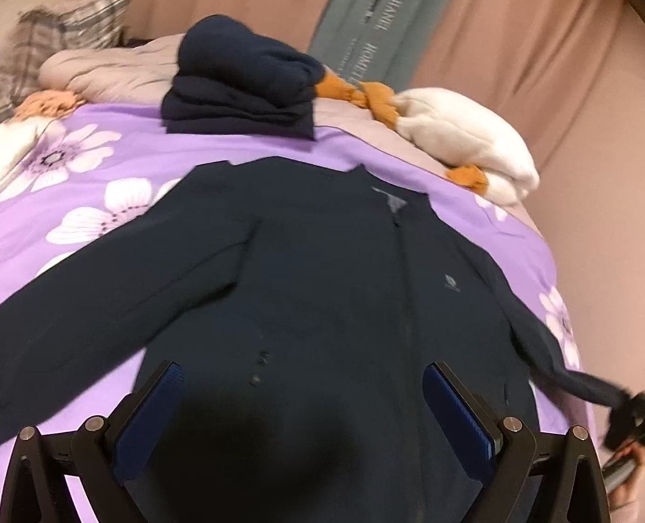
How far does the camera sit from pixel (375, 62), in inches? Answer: About 37.4 in.
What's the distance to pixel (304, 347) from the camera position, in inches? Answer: About 9.8 in from the camera.
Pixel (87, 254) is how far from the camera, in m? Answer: It's about 0.197 m away.
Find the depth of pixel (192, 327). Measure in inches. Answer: 8.6 in or so.
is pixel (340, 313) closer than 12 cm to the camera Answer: No.
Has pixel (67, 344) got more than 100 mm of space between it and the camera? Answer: Yes.
